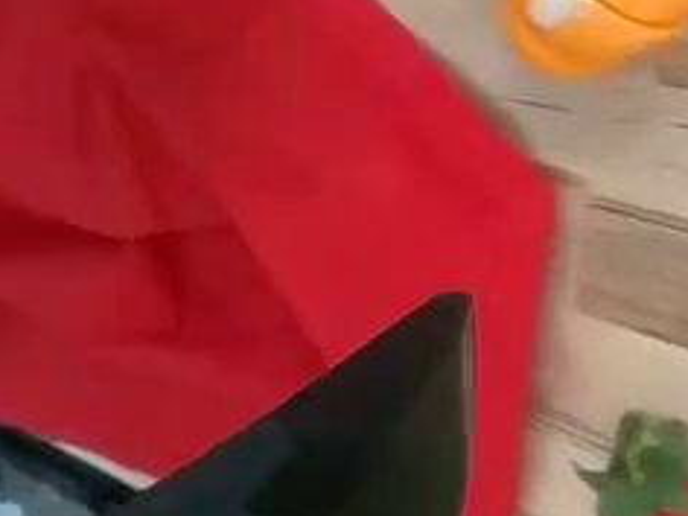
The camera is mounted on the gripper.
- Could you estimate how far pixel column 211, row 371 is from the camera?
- Roughly 37.5 cm.
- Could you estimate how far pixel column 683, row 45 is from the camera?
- Roughly 21.2 cm.
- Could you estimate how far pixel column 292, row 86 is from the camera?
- Roughly 26.0 cm.
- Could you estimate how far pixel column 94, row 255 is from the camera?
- Roughly 37.2 cm.
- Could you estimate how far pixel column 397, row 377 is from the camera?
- Roughly 8.4 cm.
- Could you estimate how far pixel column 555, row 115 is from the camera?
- Roughly 24.4 cm.
